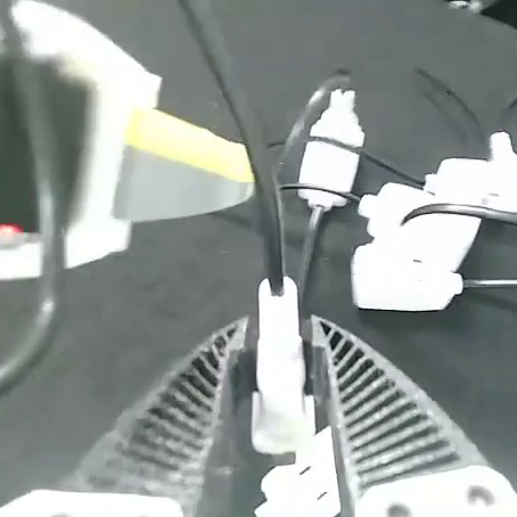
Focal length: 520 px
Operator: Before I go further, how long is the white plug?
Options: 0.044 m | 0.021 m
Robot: 0.044 m
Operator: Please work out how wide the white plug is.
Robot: 0.012 m
